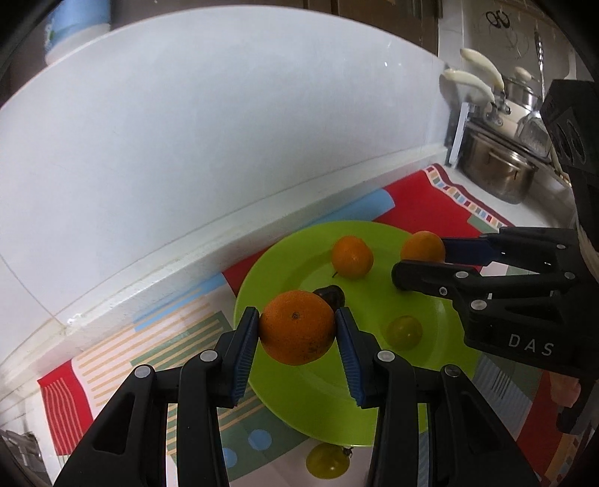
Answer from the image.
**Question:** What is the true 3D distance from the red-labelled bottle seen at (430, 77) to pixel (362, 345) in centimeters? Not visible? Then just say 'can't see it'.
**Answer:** can't see it

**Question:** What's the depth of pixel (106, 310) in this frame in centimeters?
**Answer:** 15.3 cm.

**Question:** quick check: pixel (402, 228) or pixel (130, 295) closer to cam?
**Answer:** Pixel (130, 295).

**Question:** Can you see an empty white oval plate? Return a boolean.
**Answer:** False

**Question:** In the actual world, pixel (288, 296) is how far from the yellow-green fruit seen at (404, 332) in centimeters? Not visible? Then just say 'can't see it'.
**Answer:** 10.2 cm.

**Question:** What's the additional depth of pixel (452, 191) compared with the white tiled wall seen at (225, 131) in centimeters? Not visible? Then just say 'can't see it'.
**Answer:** 18.1 cm.

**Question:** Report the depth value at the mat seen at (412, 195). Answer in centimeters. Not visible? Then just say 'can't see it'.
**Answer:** 31.1 cm.

